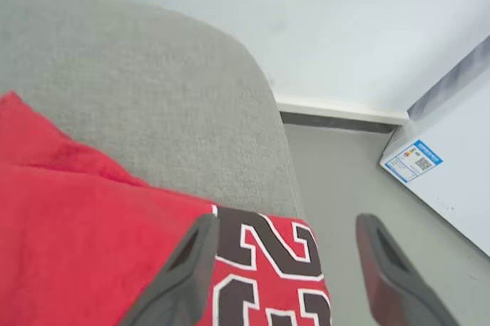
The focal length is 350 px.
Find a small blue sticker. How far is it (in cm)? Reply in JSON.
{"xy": [414, 160], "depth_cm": 71.4}
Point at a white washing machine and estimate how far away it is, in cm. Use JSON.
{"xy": [483, 202], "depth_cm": 71.6}
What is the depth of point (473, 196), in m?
0.717
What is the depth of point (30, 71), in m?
0.209
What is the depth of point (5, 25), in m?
0.218
